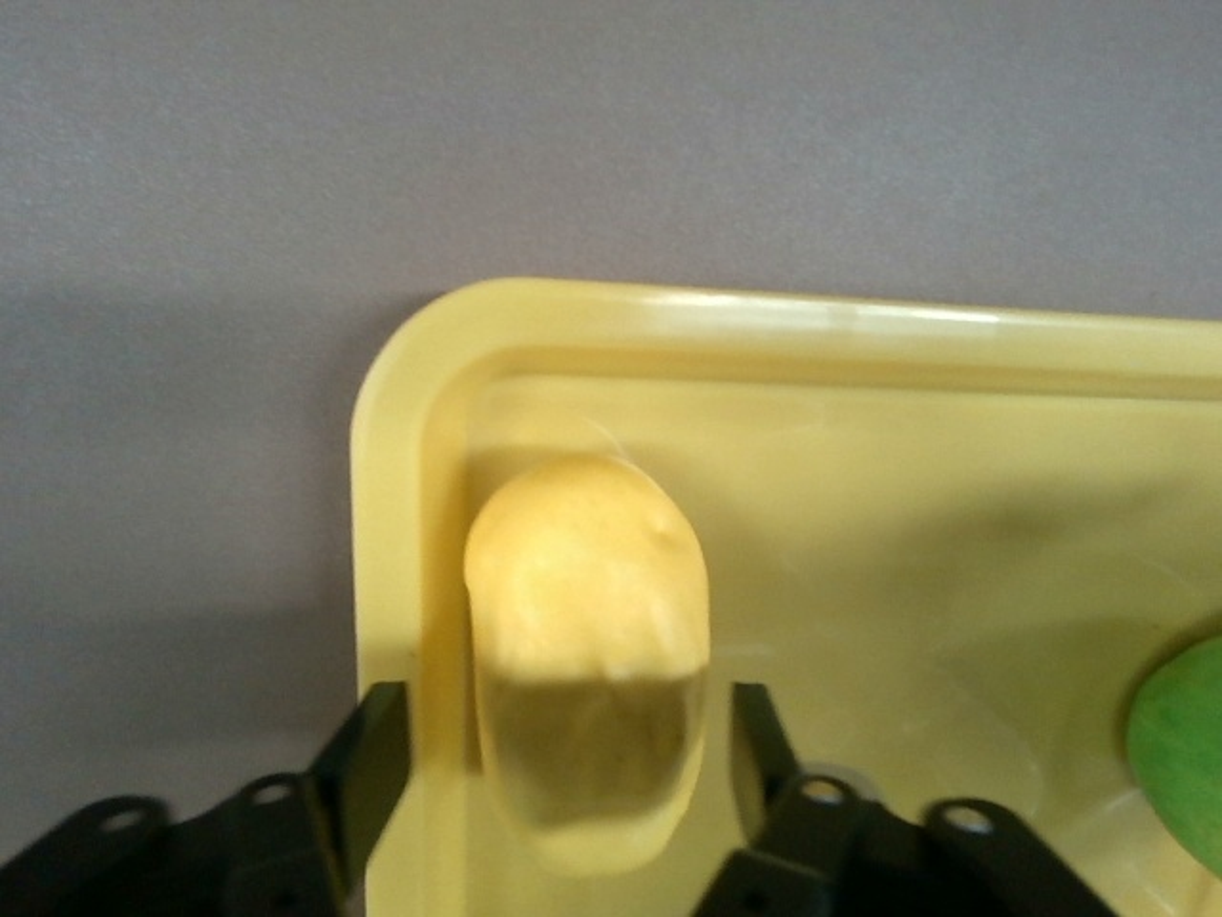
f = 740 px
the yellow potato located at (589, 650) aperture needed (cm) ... 5
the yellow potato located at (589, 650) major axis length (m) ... 0.09
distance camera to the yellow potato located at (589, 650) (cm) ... 15
